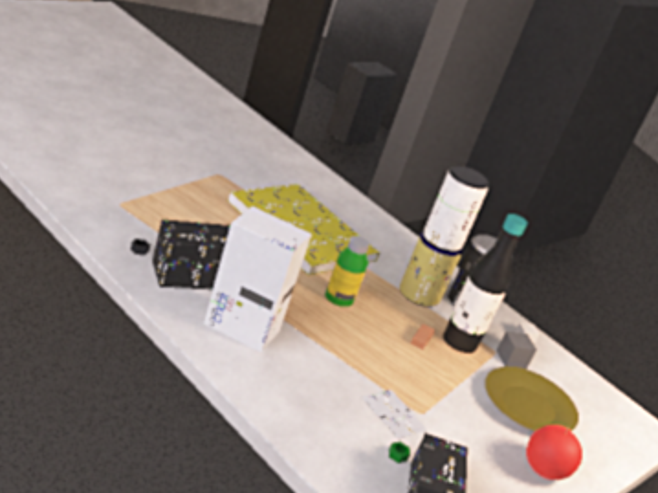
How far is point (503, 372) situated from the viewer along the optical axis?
1381 mm

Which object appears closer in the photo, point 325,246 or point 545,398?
point 545,398

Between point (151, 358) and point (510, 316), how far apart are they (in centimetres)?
100.2

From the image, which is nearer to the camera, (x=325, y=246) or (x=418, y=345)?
(x=418, y=345)

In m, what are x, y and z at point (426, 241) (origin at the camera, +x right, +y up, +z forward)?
(0.156, 0.008, 1.462)

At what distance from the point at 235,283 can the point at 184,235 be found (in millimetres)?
133

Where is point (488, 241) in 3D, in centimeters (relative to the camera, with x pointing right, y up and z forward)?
(26.4, 0.9, 150.3)

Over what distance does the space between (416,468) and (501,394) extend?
285mm

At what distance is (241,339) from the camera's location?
1.273 metres

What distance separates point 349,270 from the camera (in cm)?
139.5

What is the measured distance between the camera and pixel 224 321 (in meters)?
1.271

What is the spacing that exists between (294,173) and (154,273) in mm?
506

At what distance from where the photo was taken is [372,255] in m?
1.573

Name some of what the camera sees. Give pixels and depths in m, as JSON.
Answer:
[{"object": "box", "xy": [189, 253], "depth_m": 1.313}, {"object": "cube", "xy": [515, 349], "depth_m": 1.405}, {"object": "bottle", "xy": [349, 273], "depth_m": 1.398}]

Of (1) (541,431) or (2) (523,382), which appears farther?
(2) (523,382)

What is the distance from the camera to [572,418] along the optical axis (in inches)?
52.39

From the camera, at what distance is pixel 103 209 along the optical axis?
57.72 inches

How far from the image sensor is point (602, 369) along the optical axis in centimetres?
279.8
